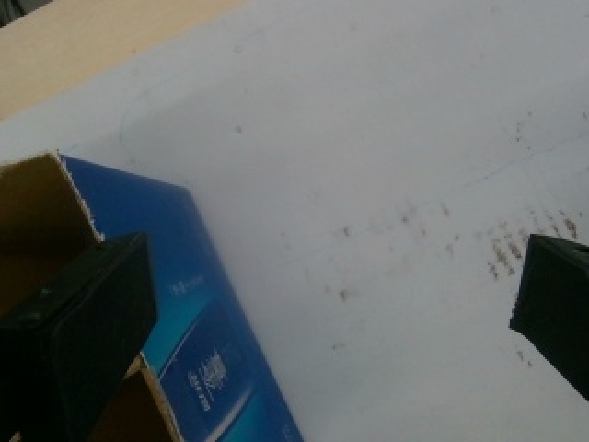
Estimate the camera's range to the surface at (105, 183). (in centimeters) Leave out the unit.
19.6
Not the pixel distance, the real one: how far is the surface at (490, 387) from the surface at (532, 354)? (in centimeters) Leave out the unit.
4.1
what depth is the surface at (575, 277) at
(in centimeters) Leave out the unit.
7.2
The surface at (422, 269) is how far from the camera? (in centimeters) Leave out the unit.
31.0
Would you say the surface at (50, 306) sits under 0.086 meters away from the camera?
yes
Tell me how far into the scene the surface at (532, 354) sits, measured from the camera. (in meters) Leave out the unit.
0.304
